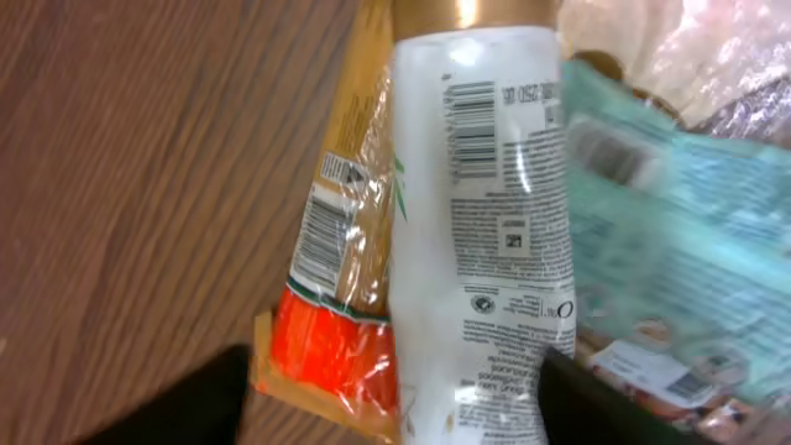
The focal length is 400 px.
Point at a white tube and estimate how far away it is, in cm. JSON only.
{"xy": [481, 223], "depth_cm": 12.6}
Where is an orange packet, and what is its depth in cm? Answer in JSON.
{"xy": [334, 334], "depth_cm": 17.1}
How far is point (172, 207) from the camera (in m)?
0.21
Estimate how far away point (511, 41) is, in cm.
10.5
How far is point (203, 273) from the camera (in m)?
0.22
